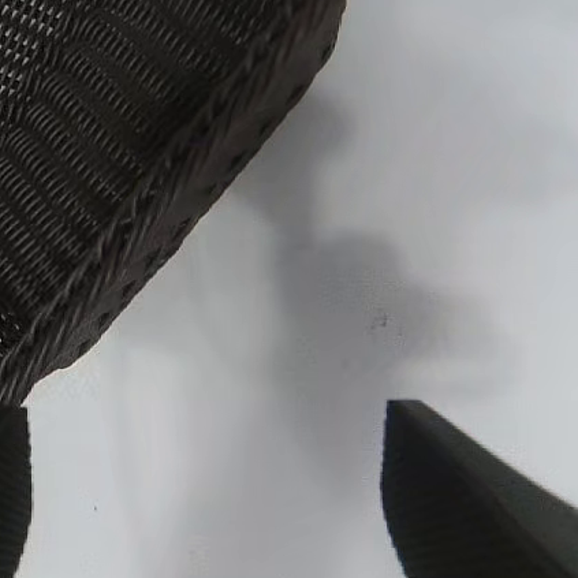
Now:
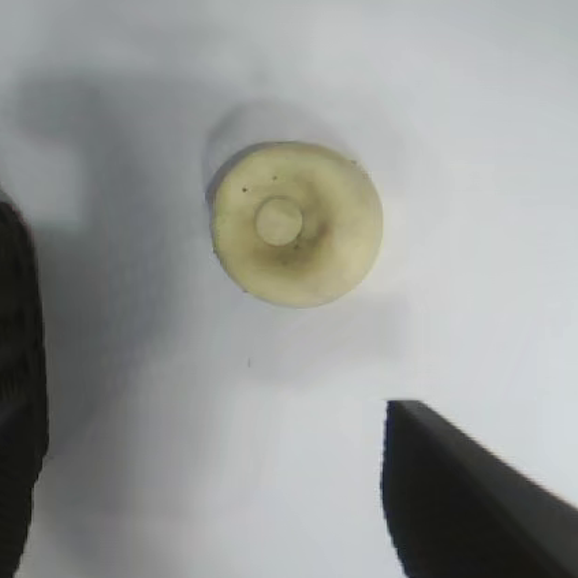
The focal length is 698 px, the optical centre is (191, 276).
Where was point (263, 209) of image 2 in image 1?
out of view
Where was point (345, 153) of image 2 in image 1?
out of view
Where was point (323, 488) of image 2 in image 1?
out of view
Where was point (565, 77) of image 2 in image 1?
out of view
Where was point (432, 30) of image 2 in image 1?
out of view
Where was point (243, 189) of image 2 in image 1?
out of view
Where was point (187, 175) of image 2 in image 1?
out of view
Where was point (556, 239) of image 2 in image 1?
out of view
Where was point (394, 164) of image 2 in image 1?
out of view
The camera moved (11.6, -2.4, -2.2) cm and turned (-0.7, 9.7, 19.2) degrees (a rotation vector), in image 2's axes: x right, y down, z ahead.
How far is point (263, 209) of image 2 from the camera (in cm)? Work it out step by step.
Match in image 1: out of view, so can't triangulate
Depth by eye ~ 25.6 cm
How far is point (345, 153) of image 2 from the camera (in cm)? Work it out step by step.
Match in image 1: out of view, so can't triangulate
Depth by eye ~ 27.6 cm
